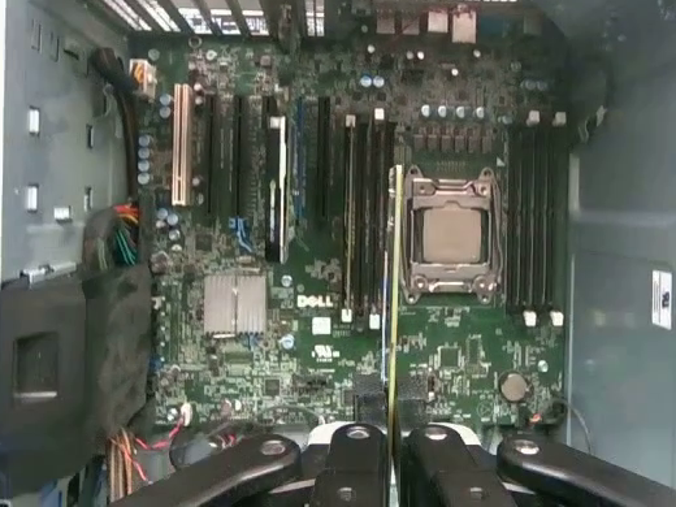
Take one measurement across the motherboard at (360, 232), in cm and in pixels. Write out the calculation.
Actual size ~ 31.2 cm
Edges: (141, 232), (564, 232)
Apparent size = 564 - 141 = 423 px
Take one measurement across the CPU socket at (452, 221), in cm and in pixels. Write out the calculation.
Actual size ~ 8.3 cm
Edges: (452, 180), (452, 291)
Apparent size = 291 - 180 = 111 px
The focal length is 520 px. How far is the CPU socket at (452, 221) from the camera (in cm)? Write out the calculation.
Depth = focal length * actual size / apparent size = 520 * 8.3 / 111 = 38.9 cm
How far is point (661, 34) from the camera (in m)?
0.288
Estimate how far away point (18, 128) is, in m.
0.244
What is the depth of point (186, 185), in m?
0.363
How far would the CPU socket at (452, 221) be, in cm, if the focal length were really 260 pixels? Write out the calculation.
Depth = focal length * actual size / apparent size = 260 * 8.3 / 111 = 19.4 cm
